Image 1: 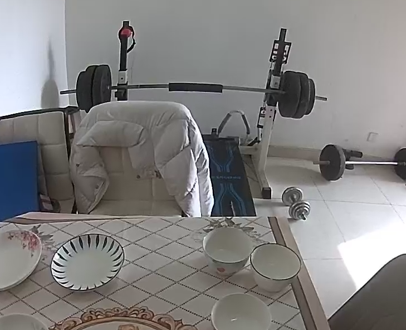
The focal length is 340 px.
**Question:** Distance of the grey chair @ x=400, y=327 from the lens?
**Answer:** Estimated at 0.63 m.

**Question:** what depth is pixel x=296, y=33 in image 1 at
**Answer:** Estimated at 2.38 m.

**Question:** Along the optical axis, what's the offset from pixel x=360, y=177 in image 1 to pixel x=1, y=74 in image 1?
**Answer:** About -1.24 m.

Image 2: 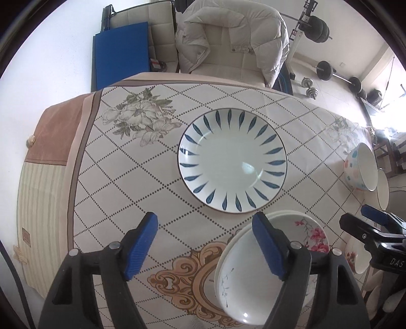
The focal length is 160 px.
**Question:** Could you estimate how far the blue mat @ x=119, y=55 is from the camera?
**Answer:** The blue mat @ x=119, y=55 sits about 0.53 m away.

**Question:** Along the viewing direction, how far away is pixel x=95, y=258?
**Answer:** That's 0.06 m.

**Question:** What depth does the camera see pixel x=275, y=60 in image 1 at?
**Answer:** Roughly 2.16 m from the viewpoint.

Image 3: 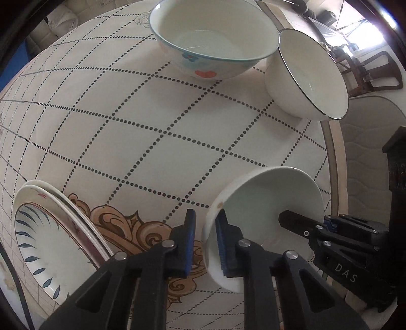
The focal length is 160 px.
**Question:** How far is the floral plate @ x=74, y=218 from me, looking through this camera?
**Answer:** Roughly 0.09 m from the viewpoint.

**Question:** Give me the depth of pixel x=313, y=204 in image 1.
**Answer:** Pixel x=313, y=204 in image 1 sits about 2.28 m away.

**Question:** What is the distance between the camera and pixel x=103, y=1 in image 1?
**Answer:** Somewhere near 2.22 m.

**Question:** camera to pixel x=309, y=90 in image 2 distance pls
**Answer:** It's 1.14 m away.

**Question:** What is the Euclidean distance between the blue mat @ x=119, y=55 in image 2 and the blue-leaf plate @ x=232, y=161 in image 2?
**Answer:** Looks like 0.79 m.

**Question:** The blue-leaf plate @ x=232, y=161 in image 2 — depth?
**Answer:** The blue-leaf plate @ x=232, y=161 in image 2 sits about 0.26 m away.

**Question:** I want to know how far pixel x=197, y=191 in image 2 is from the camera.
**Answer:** Estimated at 0.23 m.

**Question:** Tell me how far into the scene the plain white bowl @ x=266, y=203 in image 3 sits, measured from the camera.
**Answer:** Its depth is about 0.15 m.

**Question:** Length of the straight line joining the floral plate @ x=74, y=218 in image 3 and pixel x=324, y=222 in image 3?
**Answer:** It comes to 0.23 m.

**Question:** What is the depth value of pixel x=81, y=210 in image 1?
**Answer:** It's 1.46 m away.

